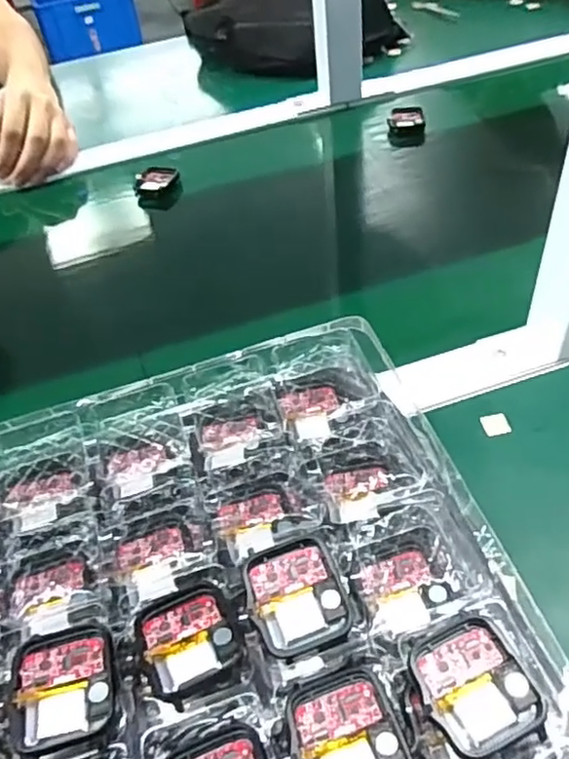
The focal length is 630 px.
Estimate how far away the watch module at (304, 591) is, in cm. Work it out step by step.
Endpoints: (275, 547), (317, 649)
Physical size ≈ 4.5 cm
Size in the image = √((317 - 275)² + (649 - 547)²) = 110 px
Distance from the camera = focal length × physical size / size in the image = 630 × 4.5 / 110 = 25.8 cm
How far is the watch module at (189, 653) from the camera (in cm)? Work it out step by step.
Endpoints: (142, 670), (238, 624)
Physical size ≈ 4.2 cm
Size in the image = √((238 - 142)² + (670 - 624)²) = 106 px
Distance from the camera = focal length × physical size / size in the image = 630 × 4.2 / 106 = 25.0 cm
